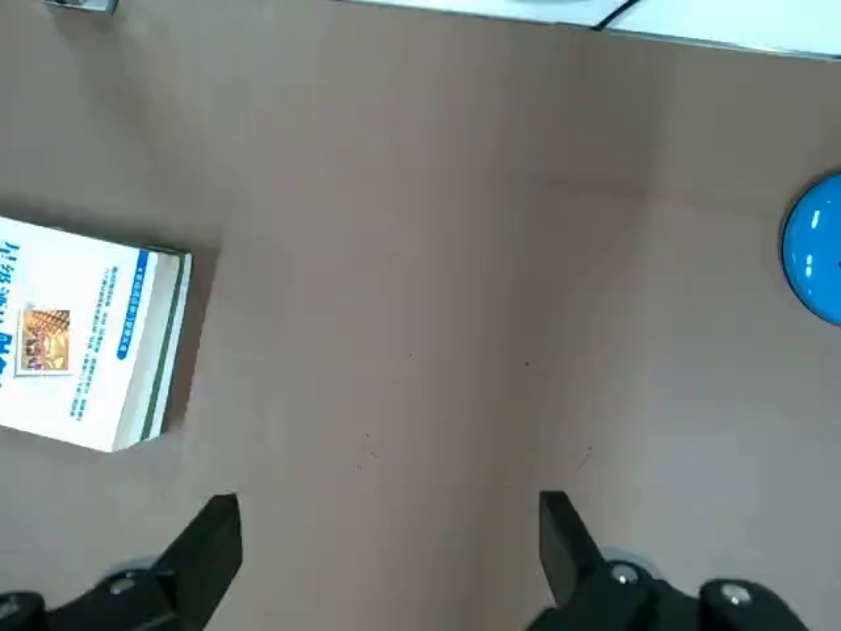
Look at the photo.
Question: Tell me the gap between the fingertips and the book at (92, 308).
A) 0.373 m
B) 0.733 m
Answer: A

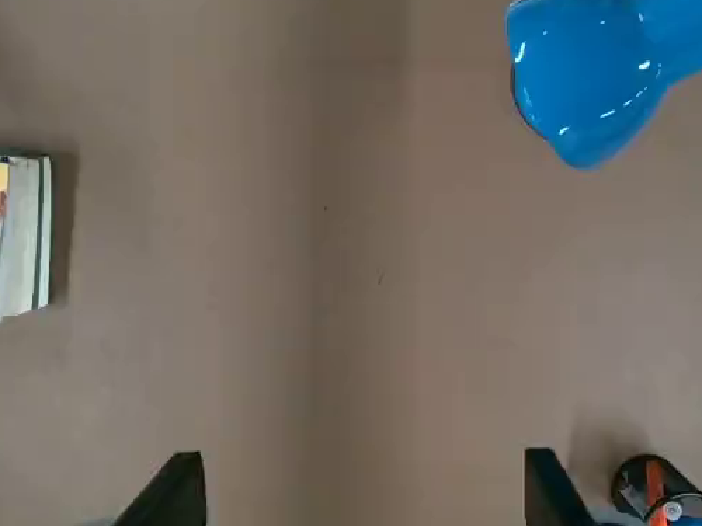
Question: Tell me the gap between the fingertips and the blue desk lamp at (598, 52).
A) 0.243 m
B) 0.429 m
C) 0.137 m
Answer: A

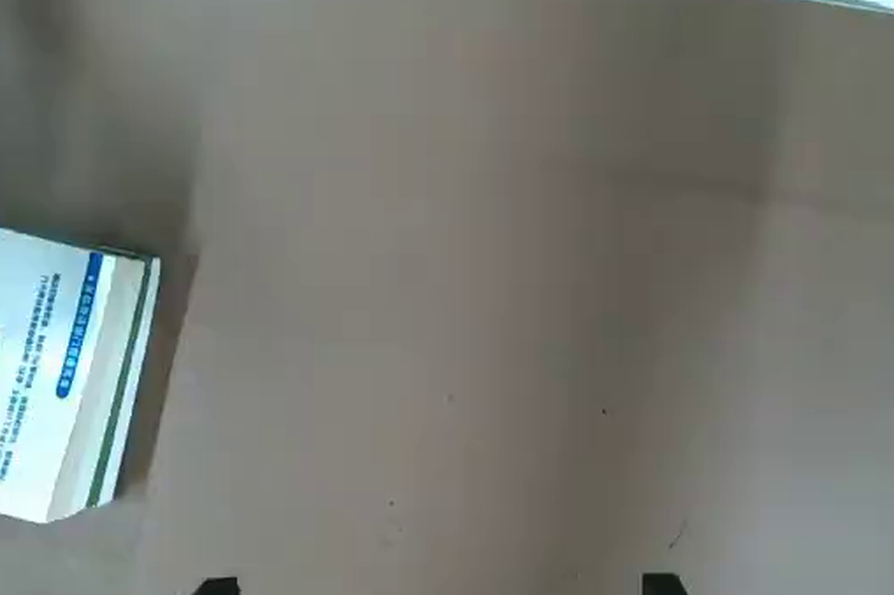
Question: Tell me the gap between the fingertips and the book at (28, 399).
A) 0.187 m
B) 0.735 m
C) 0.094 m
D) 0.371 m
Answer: D

